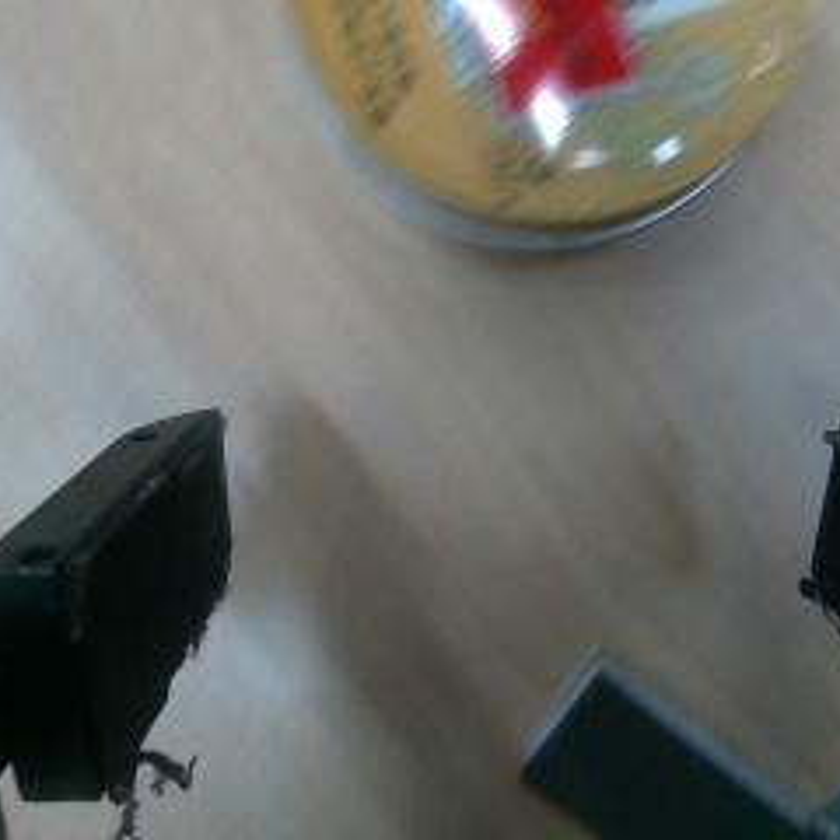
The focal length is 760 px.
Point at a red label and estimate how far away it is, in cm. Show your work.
Position in the image: (554, 43)
Edge pixels: (488, 56), (628, 56)
Size in pixels = 628 - 488 = 140 px
Real size ~ 1.8 cm
Distance from the camera = focal length * real size / size in pixels = 760 * 1.8 / 140 = 9.8 cm
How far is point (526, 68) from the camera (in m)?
0.098
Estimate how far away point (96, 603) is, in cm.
6.6
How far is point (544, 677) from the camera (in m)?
0.120
